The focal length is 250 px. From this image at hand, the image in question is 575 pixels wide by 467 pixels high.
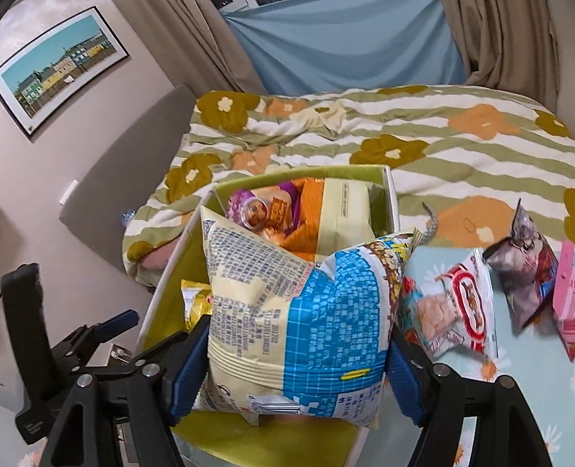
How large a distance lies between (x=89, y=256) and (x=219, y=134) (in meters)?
0.862

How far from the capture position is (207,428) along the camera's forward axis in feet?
0.603

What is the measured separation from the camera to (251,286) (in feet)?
0.295

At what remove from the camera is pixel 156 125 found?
3.749 feet

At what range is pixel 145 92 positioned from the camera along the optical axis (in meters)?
1.145

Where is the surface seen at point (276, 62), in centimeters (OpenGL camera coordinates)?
(-7.5, 103.8, -125.2)

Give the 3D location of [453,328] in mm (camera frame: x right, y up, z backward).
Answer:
(154, -84, -181)

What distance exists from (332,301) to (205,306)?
15.9 centimetres

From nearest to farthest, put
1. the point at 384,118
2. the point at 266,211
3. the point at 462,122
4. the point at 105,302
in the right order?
1. the point at 266,211
2. the point at 462,122
3. the point at 384,118
4. the point at 105,302

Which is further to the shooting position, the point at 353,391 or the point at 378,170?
the point at 378,170

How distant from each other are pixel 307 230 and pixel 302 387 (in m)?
0.148

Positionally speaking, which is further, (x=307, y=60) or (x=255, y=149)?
(x=307, y=60)

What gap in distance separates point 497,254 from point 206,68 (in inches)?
61.68

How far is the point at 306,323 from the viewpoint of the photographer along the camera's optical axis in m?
0.082

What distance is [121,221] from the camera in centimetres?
99.3

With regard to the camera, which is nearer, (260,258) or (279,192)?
(260,258)

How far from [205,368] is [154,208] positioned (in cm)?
97.1

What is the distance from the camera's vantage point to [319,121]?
92.2 cm

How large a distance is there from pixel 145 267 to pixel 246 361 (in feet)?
3.082

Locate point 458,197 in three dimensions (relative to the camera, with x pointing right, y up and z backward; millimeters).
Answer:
(428, 100, -518)

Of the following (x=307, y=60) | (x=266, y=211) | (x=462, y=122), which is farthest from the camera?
(x=307, y=60)

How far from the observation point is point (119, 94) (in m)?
0.995

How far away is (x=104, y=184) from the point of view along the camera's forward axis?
91.7 centimetres
